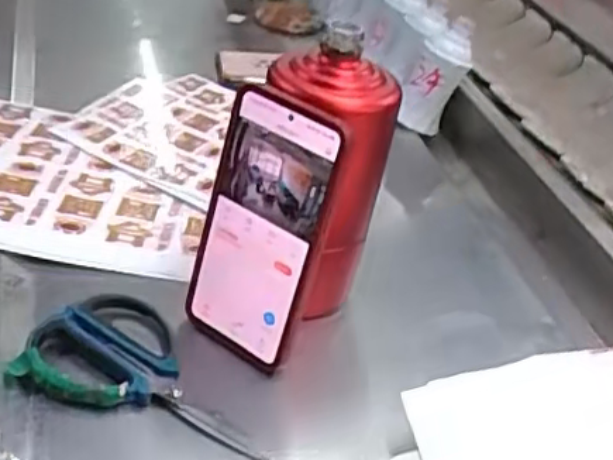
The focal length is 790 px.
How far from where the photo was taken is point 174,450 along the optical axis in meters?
0.442

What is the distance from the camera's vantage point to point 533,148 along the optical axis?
2.576 ft

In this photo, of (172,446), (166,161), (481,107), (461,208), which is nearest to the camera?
(172,446)

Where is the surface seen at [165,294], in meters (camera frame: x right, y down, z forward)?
(-0.098, 0.045, 0.557)

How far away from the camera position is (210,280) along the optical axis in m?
0.516

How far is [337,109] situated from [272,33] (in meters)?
0.606

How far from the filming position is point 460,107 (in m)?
0.863

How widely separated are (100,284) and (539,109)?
21.03 inches

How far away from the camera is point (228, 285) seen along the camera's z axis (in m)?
0.509

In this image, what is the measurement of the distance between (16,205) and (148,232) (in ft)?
0.324

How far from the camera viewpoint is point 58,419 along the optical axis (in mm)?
454

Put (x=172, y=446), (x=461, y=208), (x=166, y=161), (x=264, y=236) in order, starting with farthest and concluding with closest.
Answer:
(x=461, y=208)
(x=166, y=161)
(x=264, y=236)
(x=172, y=446)

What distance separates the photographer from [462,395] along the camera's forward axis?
481 millimetres

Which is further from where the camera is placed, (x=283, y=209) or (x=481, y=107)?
(x=481, y=107)

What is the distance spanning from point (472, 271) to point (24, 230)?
1.207 ft

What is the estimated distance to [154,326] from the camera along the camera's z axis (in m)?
0.534

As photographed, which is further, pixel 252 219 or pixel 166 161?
pixel 166 161

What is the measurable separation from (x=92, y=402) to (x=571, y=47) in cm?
80.4

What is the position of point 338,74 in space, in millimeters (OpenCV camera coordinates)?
(20, -96, 490)

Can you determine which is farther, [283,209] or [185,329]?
[185,329]

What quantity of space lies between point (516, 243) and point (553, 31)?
0.474 meters

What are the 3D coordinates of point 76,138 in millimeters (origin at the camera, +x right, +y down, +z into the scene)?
(-200, -79, 696)

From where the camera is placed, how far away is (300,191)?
18.32 inches
